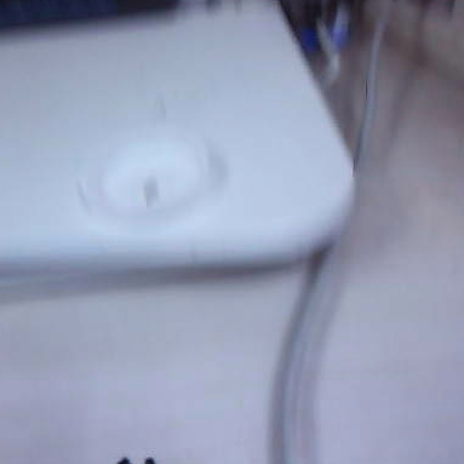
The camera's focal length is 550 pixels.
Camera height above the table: 23.1 cm.
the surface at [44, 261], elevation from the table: 4.6 cm.
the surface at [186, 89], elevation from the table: 5.7 cm.
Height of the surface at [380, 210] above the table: 0.0 cm.
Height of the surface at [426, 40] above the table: 1.7 cm.
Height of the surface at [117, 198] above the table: 6.0 cm.
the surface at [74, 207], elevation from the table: 5.7 cm.
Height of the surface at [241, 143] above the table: 5.9 cm.
